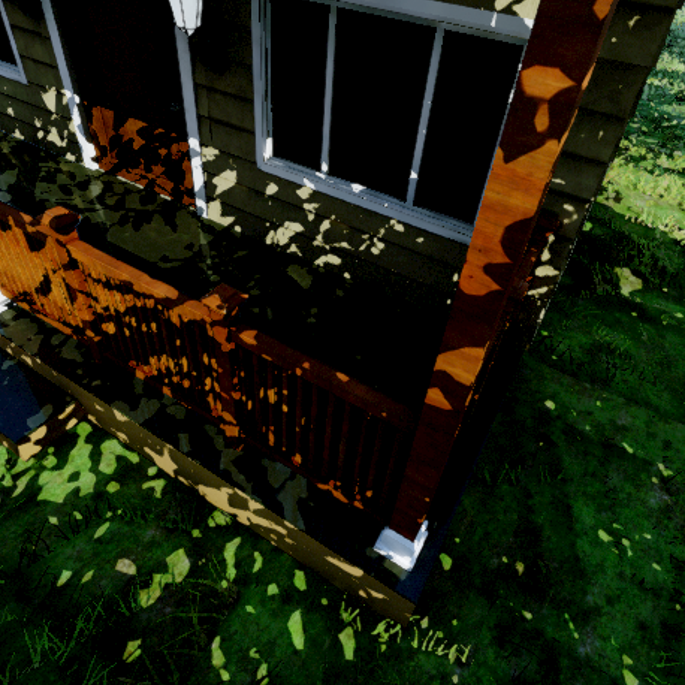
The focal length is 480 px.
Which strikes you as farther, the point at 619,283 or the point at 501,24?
the point at 619,283

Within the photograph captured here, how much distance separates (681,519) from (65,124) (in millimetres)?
6405

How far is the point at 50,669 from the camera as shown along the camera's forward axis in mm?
2447

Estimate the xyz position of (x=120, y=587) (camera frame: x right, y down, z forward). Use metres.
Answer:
(-1.15, 1.25, 2.69)

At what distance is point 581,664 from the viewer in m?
2.53

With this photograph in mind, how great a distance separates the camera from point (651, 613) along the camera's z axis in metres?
2.71

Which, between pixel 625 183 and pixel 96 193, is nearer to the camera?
pixel 96 193

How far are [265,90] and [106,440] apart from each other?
8.81 feet

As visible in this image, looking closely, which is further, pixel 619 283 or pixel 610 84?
pixel 619 283

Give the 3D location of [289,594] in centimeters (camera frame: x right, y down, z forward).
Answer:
(-27, 131, 269)

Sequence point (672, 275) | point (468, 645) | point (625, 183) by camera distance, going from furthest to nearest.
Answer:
1. point (625, 183)
2. point (672, 275)
3. point (468, 645)

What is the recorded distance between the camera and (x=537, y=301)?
3.28 metres

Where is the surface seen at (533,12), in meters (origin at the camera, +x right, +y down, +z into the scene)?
(1.00, -1.73, 2.29)

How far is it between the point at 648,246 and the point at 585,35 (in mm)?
5913

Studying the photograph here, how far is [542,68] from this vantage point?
92 centimetres

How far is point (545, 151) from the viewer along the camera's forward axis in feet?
3.32

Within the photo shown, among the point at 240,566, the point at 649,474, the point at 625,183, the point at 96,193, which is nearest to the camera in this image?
the point at 240,566

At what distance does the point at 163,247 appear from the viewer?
165 inches

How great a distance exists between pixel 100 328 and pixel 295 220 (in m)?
1.79

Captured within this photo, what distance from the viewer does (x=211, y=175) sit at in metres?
4.25

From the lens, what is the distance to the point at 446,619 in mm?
2641

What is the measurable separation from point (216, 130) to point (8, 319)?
210cm

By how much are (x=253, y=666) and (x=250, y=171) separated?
336 cm
